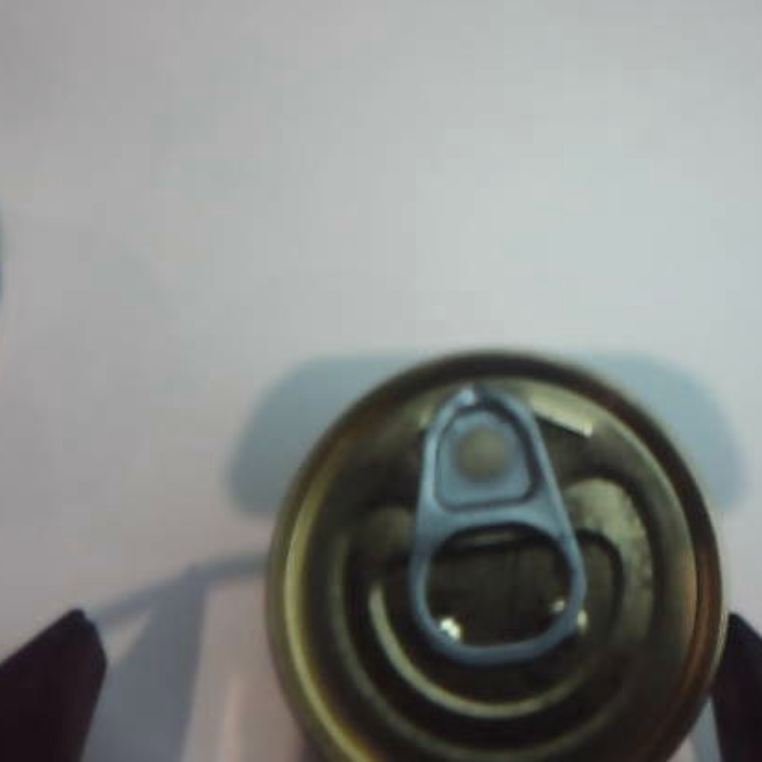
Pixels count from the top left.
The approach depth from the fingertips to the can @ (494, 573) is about 0.8 centimeters.
